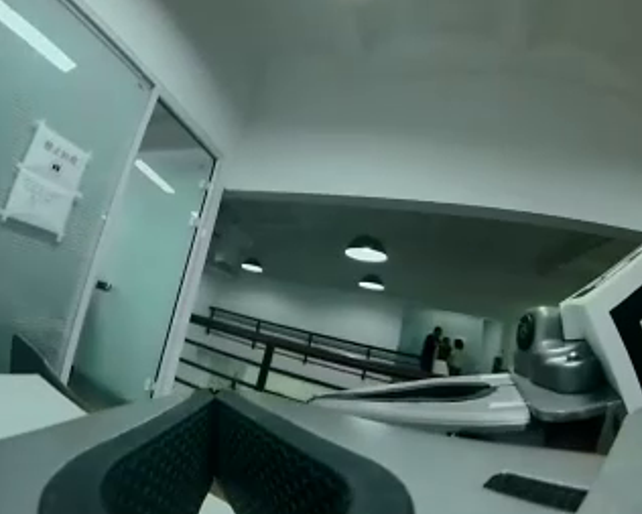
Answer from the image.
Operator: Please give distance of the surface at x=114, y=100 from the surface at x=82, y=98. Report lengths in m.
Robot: Approx. 0.25 m
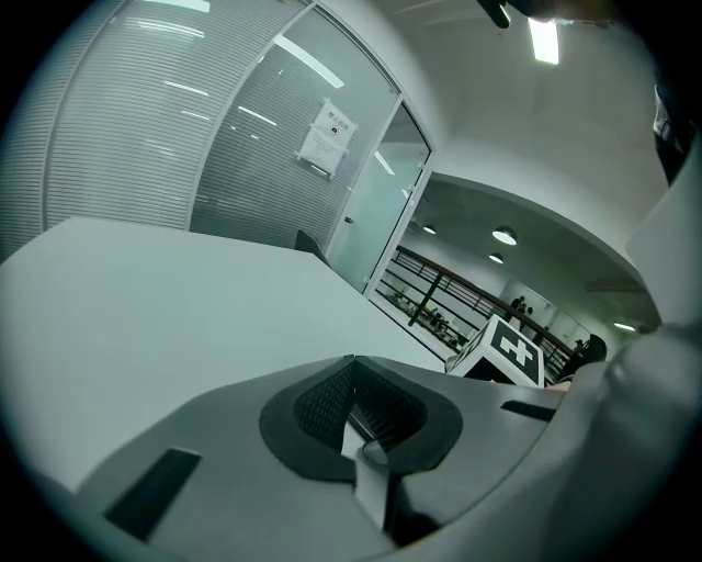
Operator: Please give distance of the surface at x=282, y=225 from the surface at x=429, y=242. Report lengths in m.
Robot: Approx. 6.71 m
